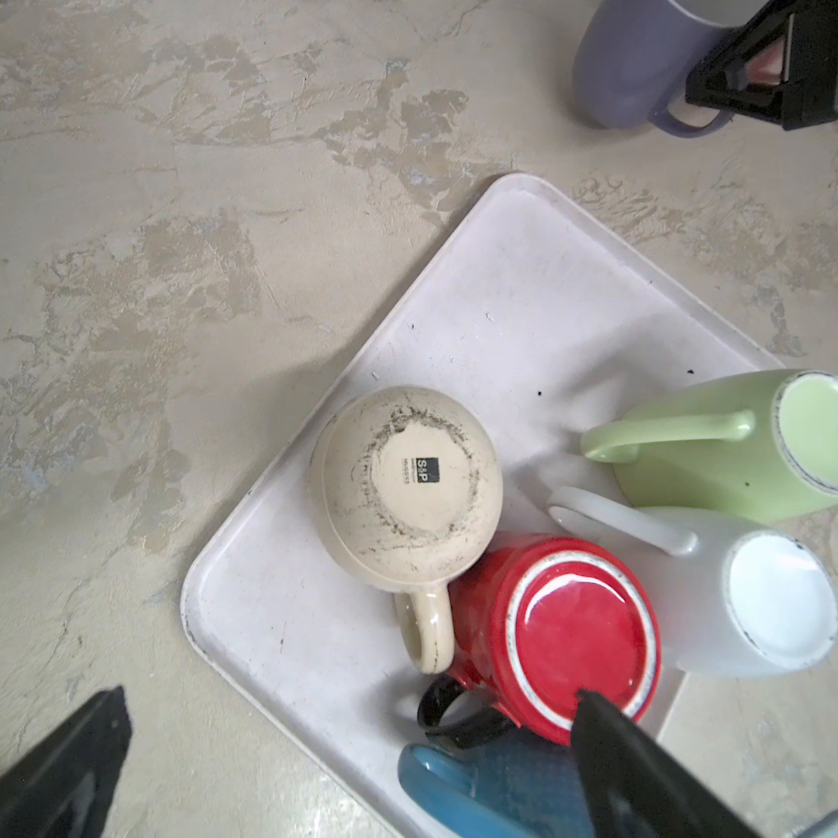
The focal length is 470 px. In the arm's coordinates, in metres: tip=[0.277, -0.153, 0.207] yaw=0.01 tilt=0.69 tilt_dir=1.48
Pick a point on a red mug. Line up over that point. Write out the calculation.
Red mug: at (552, 612)
Where the gripper would land: (319, 568)
Error right in the picture ≈ 0.101 m
Error up in the picture ≈ -0.011 m
Picture right, in the arm's axes = (cos(yaw), sin(yaw)) = (cos(0.01), sin(0.01)) = (1.000, 0.010)
Picture up, in the arm's axes = (-sin(yaw), cos(yaw)) = (-0.010, 1.000)
Move = error right · picture right + error up · picture up = 0.101 · (1.000, 0.010) + (-0.011) · (-0.010, 1.000) = (0.101, -0.010) m
Target = tip + move = (0.277, -0.153) + (0.101, -0.010) = (0.378, -0.163) m
Length of the move = √(0.101² + (-0.010)²) = 0.101 m
Lined up already (within 0.02 m)? 0.101 ≥ 0.02, so no
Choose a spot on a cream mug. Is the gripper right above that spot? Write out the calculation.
Cream mug: at (402, 473)
Where the gripper would land: (319, 568)
Error right in the picture ≈ 0.034 m
Error up in the picture ≈ 0.047 m
Picture right, in the arm's axes = (cos(yaw), sin(yaw)) = (cos(0.01), sin(0.01)) = (1.000, 0.010)
Picture up, in the arm's axes = (-sin(yaw), cos(yaw)) = (-0.010, 1.000)
Move = error right · picture right + error up · picture up = 0.034 · (1.000, 0.010) + 0.047 · (-0.010, 1.000) = (0.034, 0.047) m
Target = tip + move = (0.277, -0.153) + (0.034, 0.047) = (0.311, -0.106) m
Length of the move = √(0.034² + 0.047²) = 0.058 m
Lined up (within 0.02 m)? 0.058 ≥ 0.02, so no
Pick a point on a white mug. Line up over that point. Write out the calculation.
White mug: at (737, 589)
Where the gripper would land: (319, 568)
Error right in the picture ≈ 0.176 m
Error up in the picture ≈ -0.001 m
Picture right, in the arm's axes = (cos(yaw), sin(yaw)) = (cos(0.01), sin(0.01)) = (1.000, 0.010)
Picture up, in the arm's axes = (-sin(yaw), cos(yaw)) = (-0.010, 1.000)
Move = error right · picture right + error up · picture up = 0.176 · (1.000, 0.010) + (-0.001) · (-0.010, 1.000) = (0.176, 0.001) m
Target = tip + move = (0.277, -0.153) + (0.176, 0.001) = (0.453, -0.152) m
Length of the move = √(0.176² + 0.001²) = 0.176 m
Lined up already (within 0.02 m)? 0.176 ≥ 0.02, so no
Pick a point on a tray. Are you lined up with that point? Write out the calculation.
Tray: at (542, 324)
Where the gripper would land: (319, 568)
Error right in the picture ≈ 0.160 m
Error up in the picture ≈ 0.154 m
Picture right, in the arm's axes = (cos(yaw), sin(yaw)) = (cos(0.01), sin(0.01)) = (1.000, 0.010)
Picture up, in the arm's axes = (-sin(yaw), cos(yaw)) = (-0.010, 1.000)
Move = error right · picture right + error up · picture up = 0.160 · (1.000, 0.010) + 0.154 · (-0.010, 1.000) = (0.158, 0.156) m
Target = tip + move = (0.277, -0.153) + (0.158, 0.156) = (0.435, 0.003) m
Length of the move = √(0.158² + 0.156²) = 0.222 m
Lined up (within 0.02 m)? 0.222 ≥ 0.02, so no
